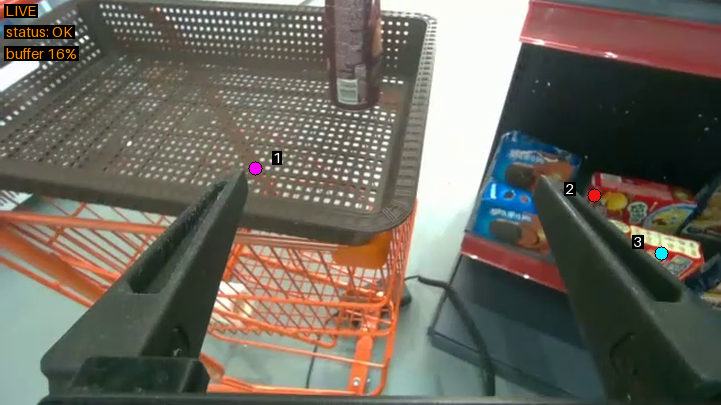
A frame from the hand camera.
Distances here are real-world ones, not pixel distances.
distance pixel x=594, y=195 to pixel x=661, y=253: 5.5 inches
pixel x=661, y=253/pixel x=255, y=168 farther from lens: Pixel x=661, y=253
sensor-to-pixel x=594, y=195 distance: 25.6 inches
